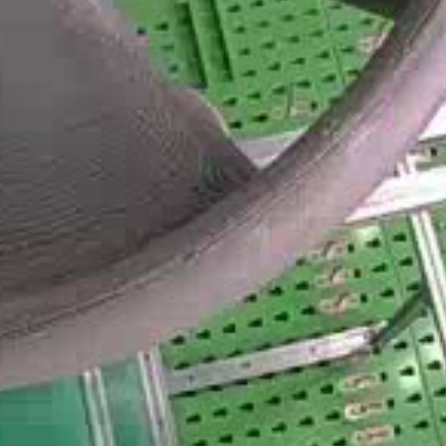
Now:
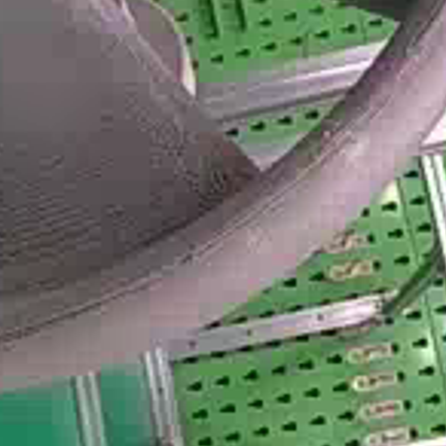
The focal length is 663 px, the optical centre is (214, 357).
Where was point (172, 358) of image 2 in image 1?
[171, 392]
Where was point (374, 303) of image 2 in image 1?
[363, 335]
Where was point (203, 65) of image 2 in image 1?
hidden
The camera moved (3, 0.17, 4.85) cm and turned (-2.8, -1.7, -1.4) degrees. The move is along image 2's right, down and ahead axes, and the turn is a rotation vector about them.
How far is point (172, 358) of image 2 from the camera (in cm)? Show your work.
In image 1: (171, 392)
Lens distortion: small
Corrected for the turn = (171, 392) rotated by (2.8, 1.7, 1.4) degrees = (190, 359)
Parallax in x = 190 − 172 = 18 px
Pixels from centre = 190 − 214 = -24 px
Depth = (focal length × move right − pixels from centre × move ahead) / parallax = (663 × 3 − (-24) × 4.85) / 18 = (1989 − (-116.4)) / 18 = 2105.4 / 18 = 117.0 cm
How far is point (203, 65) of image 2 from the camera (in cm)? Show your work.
In image 1: hidden, so can't triangulate
Depth ≈ 124.1 cm
